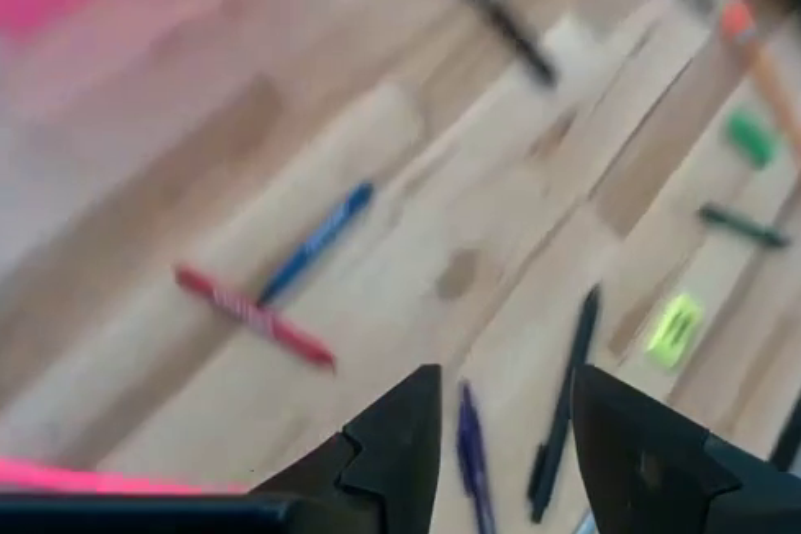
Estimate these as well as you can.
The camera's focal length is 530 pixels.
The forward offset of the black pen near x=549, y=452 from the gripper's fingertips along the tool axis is sixteen centimetres.
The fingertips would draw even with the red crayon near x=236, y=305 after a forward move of fifteen centimetres.
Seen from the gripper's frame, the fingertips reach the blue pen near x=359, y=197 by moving seven centimetres to the left, one centimetre up and twenty centimetres forward.
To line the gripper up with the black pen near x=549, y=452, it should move four centimetres to the right and thirteen centimetres down.
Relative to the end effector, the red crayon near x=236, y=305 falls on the left.
